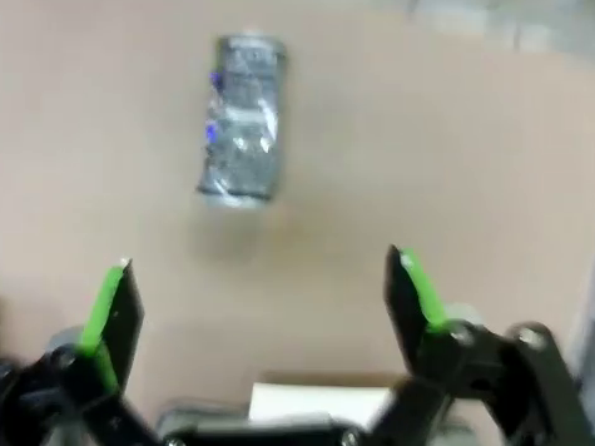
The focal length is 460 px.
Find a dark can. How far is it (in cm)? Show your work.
Location: (243, 118)
Endpoints: (236, 205), (257, 33)
Size in pixels = sqrt((257 - 236)**2 + (205 - 33)**2) = 173 px
Physical size ~ 10.9 cm
Depth = focal length * physical size / size in pixels = 460 * 10.9 / 173 = 29.0 cm
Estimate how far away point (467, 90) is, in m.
0.323
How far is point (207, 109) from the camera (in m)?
0.330
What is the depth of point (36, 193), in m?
0.334
